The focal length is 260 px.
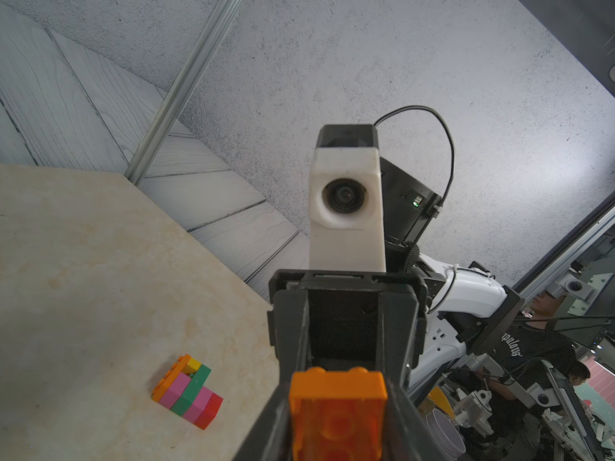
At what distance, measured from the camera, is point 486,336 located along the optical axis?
0.383m

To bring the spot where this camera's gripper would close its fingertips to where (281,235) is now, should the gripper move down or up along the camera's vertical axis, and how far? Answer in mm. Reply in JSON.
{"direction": "up", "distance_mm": 38}

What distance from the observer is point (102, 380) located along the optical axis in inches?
14.15

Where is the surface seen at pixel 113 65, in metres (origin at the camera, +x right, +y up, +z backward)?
(-0.426, 0.342, -0.639)

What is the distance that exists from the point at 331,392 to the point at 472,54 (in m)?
0.795

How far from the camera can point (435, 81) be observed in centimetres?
63.7

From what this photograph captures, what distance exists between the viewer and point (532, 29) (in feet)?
1.872

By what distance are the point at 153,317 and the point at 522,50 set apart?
951mm

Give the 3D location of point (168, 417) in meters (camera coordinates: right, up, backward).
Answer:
(-0.193, -0.246, -0.369)

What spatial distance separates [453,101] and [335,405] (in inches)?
29.54

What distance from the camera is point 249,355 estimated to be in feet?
1.818

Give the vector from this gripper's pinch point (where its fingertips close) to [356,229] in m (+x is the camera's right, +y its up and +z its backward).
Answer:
(0.017, 0.056, -0.039)

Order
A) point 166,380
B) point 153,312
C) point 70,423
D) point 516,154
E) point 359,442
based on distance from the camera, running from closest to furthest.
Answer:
1. point 359,442
2. point 70,423
3. point 166,380
4. point 153,312
5. point 516,154

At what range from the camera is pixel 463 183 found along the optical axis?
0.647 metres

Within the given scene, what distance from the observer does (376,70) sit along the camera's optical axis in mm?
673

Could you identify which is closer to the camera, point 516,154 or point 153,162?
point 516,154

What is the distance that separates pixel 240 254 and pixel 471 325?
1.982ft

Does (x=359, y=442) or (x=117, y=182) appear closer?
(x=359, y=442)

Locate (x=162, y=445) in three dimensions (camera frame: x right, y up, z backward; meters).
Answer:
(-0.187, -0.262, -0.340)

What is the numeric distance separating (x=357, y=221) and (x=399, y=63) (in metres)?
0.690

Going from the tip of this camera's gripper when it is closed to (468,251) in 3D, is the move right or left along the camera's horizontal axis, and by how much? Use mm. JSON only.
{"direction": "right", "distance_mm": 432}

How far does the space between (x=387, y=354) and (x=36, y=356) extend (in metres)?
0.440

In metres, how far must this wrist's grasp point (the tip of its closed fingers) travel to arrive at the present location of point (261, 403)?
0.471

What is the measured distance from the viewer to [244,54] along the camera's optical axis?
749mm

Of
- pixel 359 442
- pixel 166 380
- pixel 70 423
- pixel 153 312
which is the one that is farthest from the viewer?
pixel 153 312

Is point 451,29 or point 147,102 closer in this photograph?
point 451,29

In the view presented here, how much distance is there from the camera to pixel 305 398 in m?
0.073
